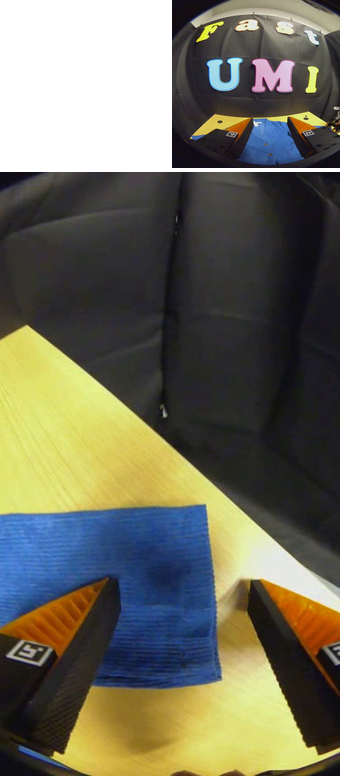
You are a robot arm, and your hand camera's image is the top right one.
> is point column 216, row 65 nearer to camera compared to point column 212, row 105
Yes.
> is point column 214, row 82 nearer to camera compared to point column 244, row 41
No.
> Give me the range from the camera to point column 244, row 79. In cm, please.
58.6
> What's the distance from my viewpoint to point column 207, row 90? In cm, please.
62.8
